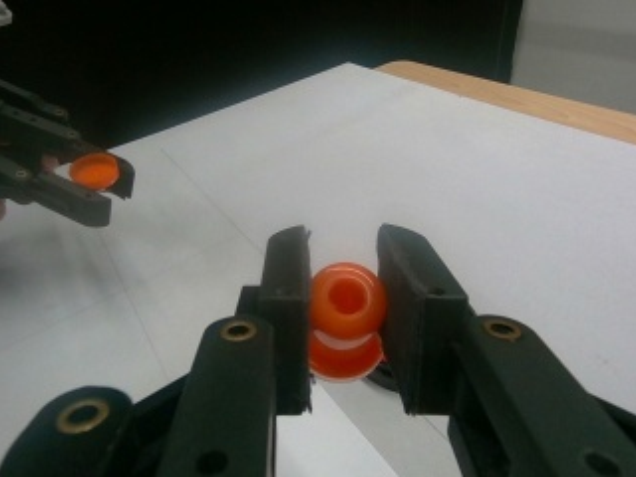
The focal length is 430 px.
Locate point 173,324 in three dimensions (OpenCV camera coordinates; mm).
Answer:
(-87, 52, 256)

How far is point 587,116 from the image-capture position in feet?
1.404

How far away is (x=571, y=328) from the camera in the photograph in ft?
0.724

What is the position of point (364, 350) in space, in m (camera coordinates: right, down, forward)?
(0.010, 0.025, 0.097)

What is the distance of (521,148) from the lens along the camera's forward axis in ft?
1.201

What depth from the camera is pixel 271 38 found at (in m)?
0.645

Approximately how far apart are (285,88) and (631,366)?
18.03 inches

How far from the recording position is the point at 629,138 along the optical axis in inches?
15.26

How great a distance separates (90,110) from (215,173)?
9.14 inches

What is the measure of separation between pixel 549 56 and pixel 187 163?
1.562m

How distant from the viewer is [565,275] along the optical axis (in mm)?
250

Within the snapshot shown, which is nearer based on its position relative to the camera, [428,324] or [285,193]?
[428,324]

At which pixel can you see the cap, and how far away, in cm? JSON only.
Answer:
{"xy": [94, 171], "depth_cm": 24.4}

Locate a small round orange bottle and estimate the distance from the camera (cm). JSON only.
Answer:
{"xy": [342, 299], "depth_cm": 9.5}

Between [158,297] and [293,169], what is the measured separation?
0.551 ft

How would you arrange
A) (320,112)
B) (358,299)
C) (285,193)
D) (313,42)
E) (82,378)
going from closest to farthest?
(358,299), (82,378), (285,193), (320,112), (313,42)

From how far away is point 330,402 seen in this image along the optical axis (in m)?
0.205

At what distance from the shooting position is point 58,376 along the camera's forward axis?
235mm

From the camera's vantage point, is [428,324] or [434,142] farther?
[434,142]
